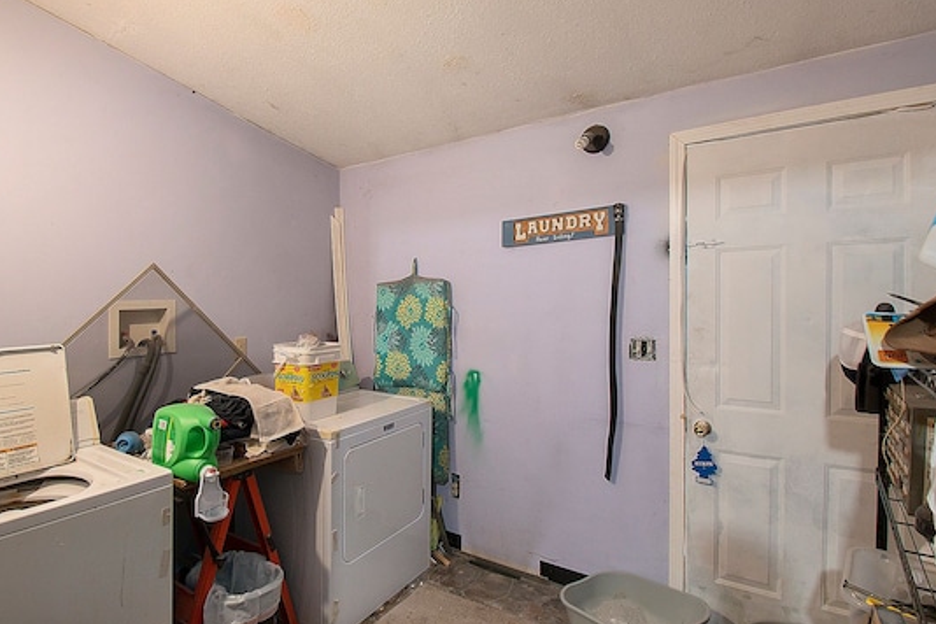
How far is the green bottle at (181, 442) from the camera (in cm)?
165.1
